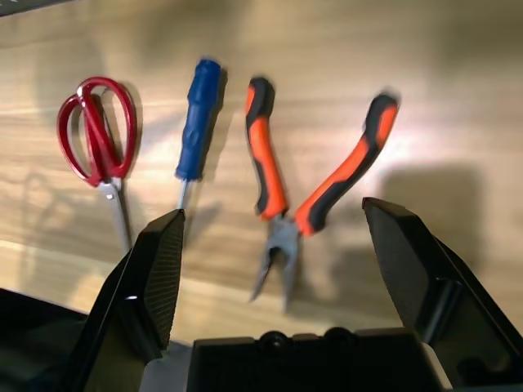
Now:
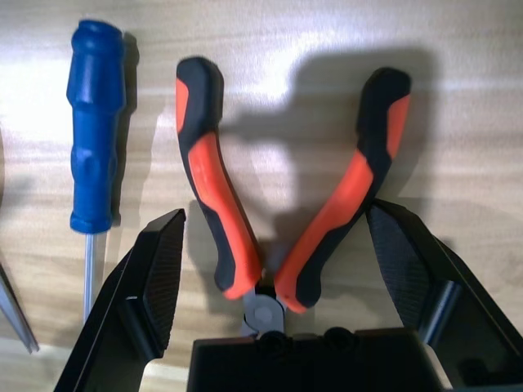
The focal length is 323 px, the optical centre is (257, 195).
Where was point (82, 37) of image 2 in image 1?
[201, 67]
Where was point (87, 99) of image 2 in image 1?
[197, 99]
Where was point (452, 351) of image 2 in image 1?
on the gripper
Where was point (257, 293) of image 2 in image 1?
[284, 223]
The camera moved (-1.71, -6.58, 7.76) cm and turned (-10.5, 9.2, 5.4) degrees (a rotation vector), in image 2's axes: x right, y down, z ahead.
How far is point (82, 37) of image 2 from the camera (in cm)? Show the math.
Match in image 1: (201, 67)
Lens distortion: small
With the camera's turn undone = (201, 67) rotated by (10.5, -9.2, -5.4) degrees = (120, -7)
Disparity in y = -7 - 37 = -44 px
Pixels from centre = -7 - 195 = -202 px
Depth = (focal length * move down - pixels from centre * move ahead) / disparity = (323 * (-6.58) - (-202) * 7.76) / (-44) = (-2125.34 - (-1567.52)) / (-44) = -557.82 / (-44) = 12.7 cm
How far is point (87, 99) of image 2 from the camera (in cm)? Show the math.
Match in image 1: (197, 99)
Lens distortion: small
With the camera's turn undone = (197, 99) rotated by (10.5, -9.2, -5.4) degrees = (121, 33)
Disparity in y = 33 - 99 = -66 px
Pixels from centre = 33 - 195 = -162 px
Depth = (focal length * move down - pixels from centre * move ahead) / disparity = (323 * (-6.58) - (-162) * 7.76) / (-66) = (-2125.34 - (-1257.12)) / (-66) = -868.22 / (-66) = 13.2 cm
